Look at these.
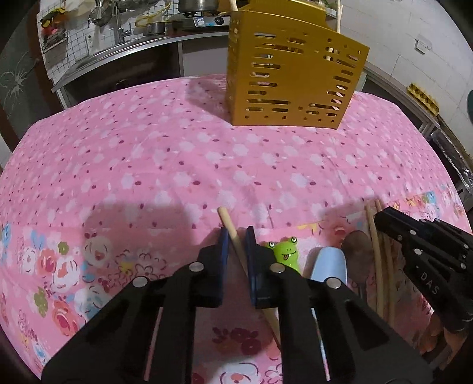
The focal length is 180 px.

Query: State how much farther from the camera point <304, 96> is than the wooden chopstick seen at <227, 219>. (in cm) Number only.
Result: 4.4
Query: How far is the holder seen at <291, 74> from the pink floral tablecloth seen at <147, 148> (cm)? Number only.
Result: 16.7
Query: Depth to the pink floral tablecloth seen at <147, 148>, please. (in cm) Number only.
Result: 17.0
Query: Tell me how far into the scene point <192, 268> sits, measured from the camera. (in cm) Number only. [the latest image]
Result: 7.8
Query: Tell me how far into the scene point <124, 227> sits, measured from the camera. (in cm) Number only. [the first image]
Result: 12.3
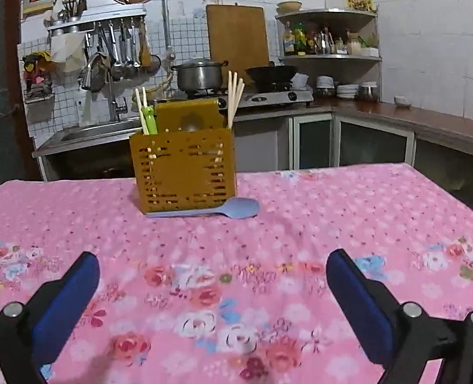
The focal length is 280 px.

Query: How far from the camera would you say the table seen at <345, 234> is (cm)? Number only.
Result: 34.2
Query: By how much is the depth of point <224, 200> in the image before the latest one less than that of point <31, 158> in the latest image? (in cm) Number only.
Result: 122.8
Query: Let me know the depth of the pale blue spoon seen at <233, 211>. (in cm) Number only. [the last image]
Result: 41.1
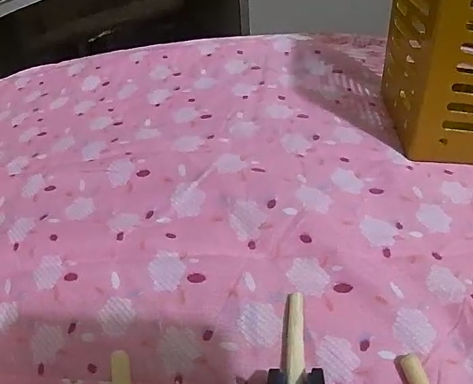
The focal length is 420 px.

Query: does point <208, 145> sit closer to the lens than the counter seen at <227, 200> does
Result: No.
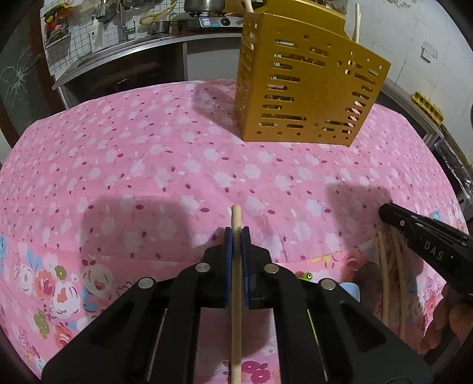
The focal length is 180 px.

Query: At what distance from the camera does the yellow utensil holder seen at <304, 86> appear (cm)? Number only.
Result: 13.9
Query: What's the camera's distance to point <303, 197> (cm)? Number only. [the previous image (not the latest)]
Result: 18.0
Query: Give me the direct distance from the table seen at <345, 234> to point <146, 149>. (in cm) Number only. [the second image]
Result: 30.4
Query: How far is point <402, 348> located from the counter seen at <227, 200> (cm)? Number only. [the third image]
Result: 9.4
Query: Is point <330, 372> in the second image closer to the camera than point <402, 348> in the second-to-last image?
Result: No.
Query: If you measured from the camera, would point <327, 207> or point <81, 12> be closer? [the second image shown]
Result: point <327, 207>
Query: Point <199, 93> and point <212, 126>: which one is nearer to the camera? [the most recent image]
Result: point <212, 126>
